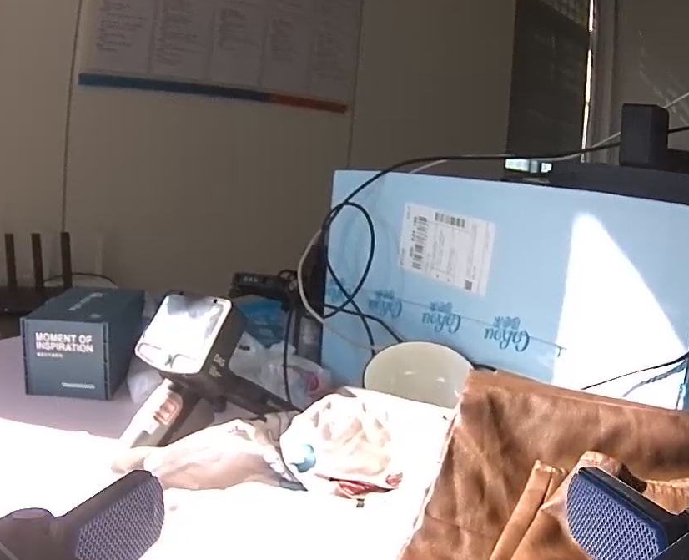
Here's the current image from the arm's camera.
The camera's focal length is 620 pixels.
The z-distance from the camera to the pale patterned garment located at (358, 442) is 1.6 ft.
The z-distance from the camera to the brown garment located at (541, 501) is 1.2 ft.
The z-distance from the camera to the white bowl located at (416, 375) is 2.0 ft.
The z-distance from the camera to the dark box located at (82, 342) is 2.2 ft.
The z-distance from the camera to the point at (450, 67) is 9.4 ft.
